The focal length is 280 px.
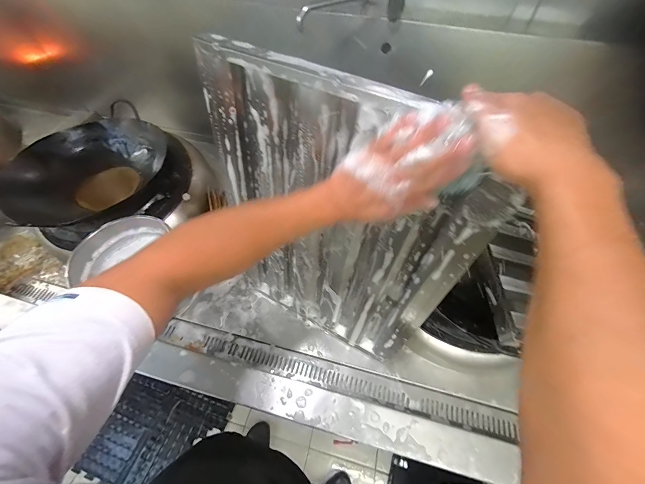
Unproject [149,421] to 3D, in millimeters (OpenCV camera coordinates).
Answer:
(-745, 773, 1191)

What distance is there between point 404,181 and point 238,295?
637mm

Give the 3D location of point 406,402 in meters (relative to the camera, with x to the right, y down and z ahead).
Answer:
(0.204, 0.391, 0.674)

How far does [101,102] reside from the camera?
1.267 meters

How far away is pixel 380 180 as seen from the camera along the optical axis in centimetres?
33.4

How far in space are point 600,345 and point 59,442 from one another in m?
0.353

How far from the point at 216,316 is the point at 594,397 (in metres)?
0.777

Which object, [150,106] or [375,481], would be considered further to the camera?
[150,106]

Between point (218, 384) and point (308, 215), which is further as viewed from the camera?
point (218, 384)

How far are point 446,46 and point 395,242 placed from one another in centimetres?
59.6

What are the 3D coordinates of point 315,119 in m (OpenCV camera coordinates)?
(-0.010, -0.162, 0.365)

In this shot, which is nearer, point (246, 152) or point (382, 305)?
point (246, 152)

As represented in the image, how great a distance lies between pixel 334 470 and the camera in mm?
1144

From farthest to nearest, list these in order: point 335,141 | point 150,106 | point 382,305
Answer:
1. point 150,106
2. point 382,305
3. point 335,141

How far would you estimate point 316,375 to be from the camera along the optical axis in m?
0.697

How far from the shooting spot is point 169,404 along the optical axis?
4.043 ft

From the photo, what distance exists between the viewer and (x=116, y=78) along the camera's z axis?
121.3cm

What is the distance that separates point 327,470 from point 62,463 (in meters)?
1.228

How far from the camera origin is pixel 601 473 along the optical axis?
0.131m

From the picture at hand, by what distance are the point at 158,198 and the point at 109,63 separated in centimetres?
83.7

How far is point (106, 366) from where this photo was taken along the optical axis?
0.226m

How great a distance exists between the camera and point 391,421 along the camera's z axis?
0.594m

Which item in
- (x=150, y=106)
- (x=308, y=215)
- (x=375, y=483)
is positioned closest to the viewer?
(x=308, y=215)
